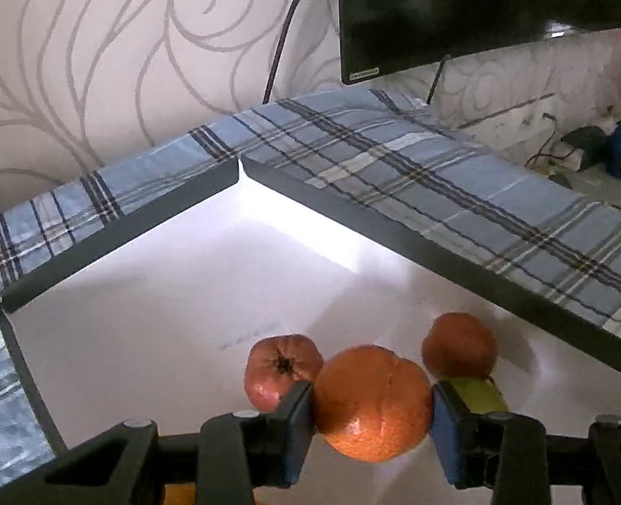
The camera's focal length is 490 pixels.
Prompt: camera distance: the white tray at <143, 339> less than pixel <80, 193>?
Response: Yep.

Prompt: Estimate how far from the lens pixel <105, 14> is. Answer in cm.
Response: 43.2

Prompt: Where along the depth axis is pixel <542, 453>, counting from the camera, in cm?
Response: 7.9

Prompt: Depth of pixel <128, 340> from the viewer, in cm?
Response: 23.9

